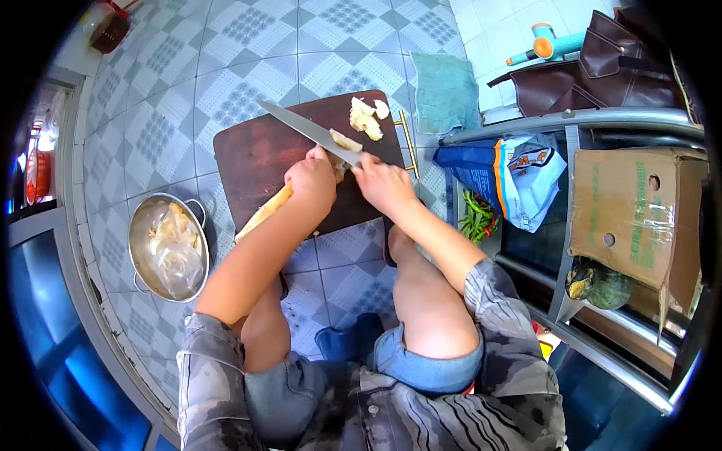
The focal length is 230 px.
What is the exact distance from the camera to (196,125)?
1.504 ft

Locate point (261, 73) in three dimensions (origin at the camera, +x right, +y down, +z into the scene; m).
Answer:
(-0.278, -0.427, 0.471)

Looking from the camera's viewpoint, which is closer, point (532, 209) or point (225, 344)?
point (225, 344)

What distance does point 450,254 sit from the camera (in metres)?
0.326

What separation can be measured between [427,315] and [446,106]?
2.043 feet

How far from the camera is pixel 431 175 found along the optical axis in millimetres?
649

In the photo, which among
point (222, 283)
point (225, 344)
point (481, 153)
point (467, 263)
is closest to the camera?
point (225, 344)

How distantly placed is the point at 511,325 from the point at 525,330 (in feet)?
0.070

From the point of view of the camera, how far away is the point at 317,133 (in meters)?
0.389

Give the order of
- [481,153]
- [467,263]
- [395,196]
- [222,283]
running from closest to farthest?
[222,283] < [467,263] < [395,196] < [481,153]

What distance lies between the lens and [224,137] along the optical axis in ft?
1.165

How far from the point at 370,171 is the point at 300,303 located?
45.1 centimetres

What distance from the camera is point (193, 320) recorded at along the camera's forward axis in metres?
0.178

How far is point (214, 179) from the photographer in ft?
1.656

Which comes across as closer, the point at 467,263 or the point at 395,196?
the point at 467,263

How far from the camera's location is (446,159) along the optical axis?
510 mm

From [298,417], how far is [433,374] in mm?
157

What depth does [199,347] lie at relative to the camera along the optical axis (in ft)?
0.519

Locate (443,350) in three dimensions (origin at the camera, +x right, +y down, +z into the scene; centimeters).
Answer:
(8.5, 12.9, 22.0)

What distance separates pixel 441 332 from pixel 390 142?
1.157ft

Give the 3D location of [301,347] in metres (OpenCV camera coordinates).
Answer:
(-0.207, 0.374, 0.665)

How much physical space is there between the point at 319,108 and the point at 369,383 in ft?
1.512
